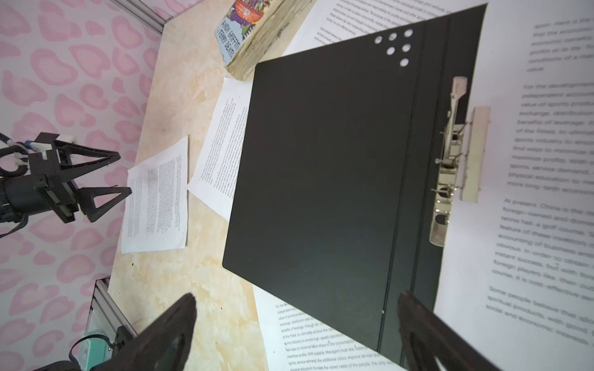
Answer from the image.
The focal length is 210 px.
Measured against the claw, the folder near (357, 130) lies right.
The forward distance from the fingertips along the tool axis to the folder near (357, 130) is 17.1 cm.
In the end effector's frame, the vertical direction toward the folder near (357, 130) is up.
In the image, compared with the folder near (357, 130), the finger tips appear lower.
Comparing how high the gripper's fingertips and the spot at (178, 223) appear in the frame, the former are lower.
